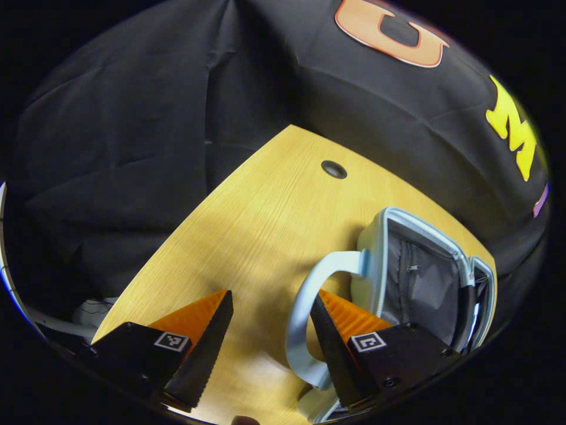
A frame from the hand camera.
How far off is the spot at pixel (263, 320) from the suitcase handle @ (307, 307) (mm)?
approximately 59 mm
Does the suitcase handle @ (307, 307) lie beyond 73 mm of the camera? (yes/no)
yes
Next, the distance between the spot at pixel (206, 329) and the spot at pixel (149, 291). (in mm)
approximately 98 mm
Range to the spot at pixel (312, 255) (mm)?
approximately 212 mm
How far into the scene is the spot at pixel (255, 299), counting from the camera (mm)?
approximately 161 mm
